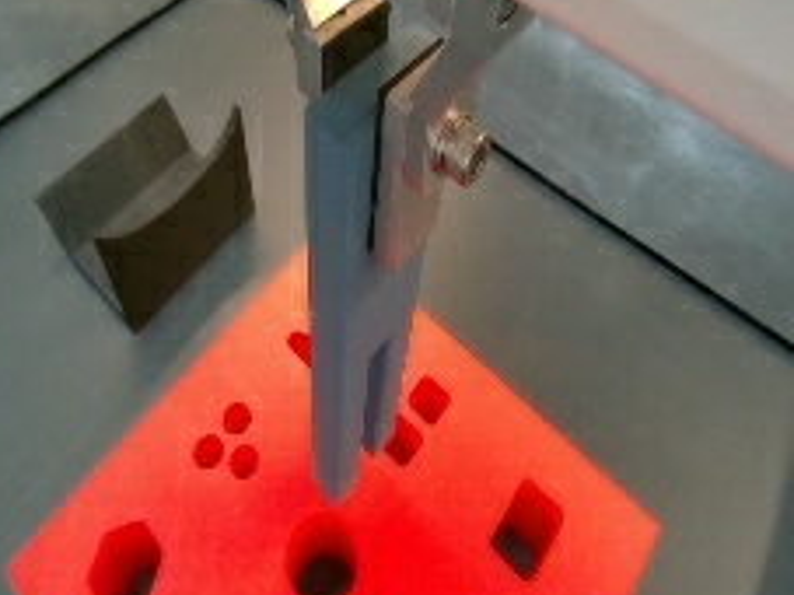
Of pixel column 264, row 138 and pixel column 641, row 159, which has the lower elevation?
pixel column 264, row 138
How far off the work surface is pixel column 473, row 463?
about 0.049 m
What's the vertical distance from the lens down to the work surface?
about 0.314 m
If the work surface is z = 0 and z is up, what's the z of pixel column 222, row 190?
about 0.037 m
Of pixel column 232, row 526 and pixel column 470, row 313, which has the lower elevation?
pixel column 470, row 313
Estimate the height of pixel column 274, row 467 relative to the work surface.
about 0.050 m
